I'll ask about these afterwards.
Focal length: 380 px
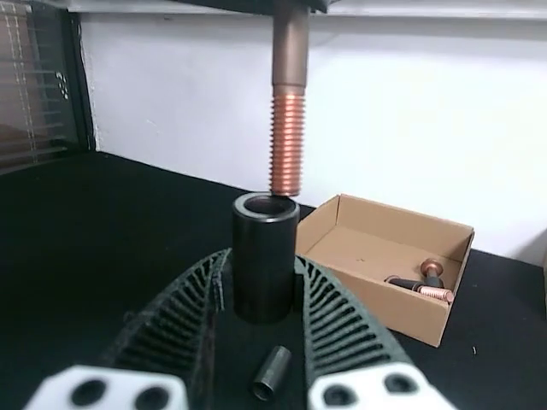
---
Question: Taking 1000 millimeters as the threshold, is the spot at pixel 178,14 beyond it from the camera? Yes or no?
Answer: No.

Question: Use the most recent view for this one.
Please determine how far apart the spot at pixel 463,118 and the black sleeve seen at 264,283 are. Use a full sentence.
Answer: The distance of the spot at pixel 463,118 from the black sleeve seen at 264,283 is about 365 millimeters.

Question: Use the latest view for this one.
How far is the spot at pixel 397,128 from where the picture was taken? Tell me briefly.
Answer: The spot at pixel 397,128 sits 438 millimeters from the camera.

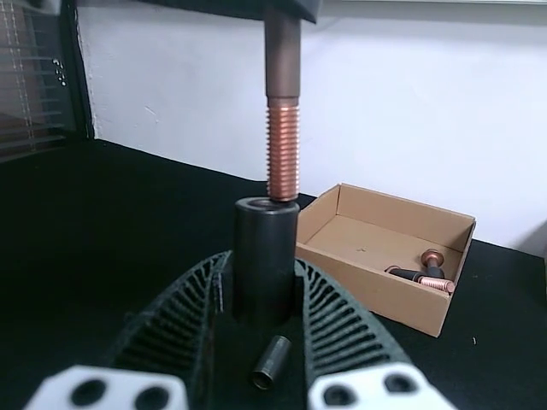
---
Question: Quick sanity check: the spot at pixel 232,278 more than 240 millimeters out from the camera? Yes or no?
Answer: No.

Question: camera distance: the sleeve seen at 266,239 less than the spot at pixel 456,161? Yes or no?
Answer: Yes.

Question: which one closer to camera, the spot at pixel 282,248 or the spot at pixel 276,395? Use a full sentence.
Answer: In this photo, of the spot at pixel 282,248 and the spot at pixel 276,395, the one closer to the camera is the spot at pixel 282,248.

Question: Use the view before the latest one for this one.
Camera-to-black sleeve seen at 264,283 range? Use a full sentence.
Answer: The distance from the camera to the black sleeve seen at 264,283 comes out to 113 millimeters.

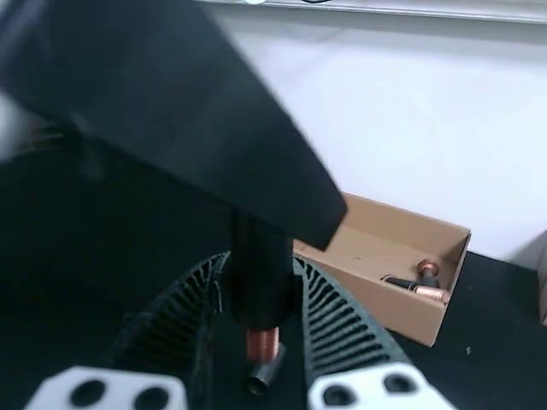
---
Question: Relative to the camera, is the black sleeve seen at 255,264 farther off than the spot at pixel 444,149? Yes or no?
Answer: No.

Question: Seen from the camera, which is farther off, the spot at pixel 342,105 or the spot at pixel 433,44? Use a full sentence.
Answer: Of the pair the spot at pixel 342,105 and the spot at pixel 433,44, the one farther out is the spot at pixel 342,105.

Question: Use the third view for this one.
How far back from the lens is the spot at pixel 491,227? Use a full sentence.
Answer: The distance from the camera to the spot at pixel 491,227 is 424 millimeters.

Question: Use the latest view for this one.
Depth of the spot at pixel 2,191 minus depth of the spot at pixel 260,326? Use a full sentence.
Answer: The difference in camera distance, the spot at pixel 2,191 minus the spot at pixel 260,326, is 368 millimeters.

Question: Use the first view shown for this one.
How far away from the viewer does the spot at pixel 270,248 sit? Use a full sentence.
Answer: Along the camera's viewing axis, the spot at pixel 270,248 is 109 millimeters out.

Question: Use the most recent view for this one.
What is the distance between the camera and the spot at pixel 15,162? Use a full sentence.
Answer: Seen from the camera, the spot at pixel 15,162 lies at a depth of 582 millimeters.

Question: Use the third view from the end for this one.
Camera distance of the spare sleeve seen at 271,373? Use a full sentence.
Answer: The distance from the camera to the spare sleeve seen at 271,373 comes out to 257 millimeters.

